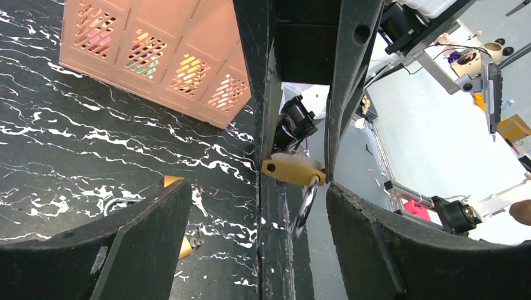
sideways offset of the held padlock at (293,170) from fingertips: right by 0.021m
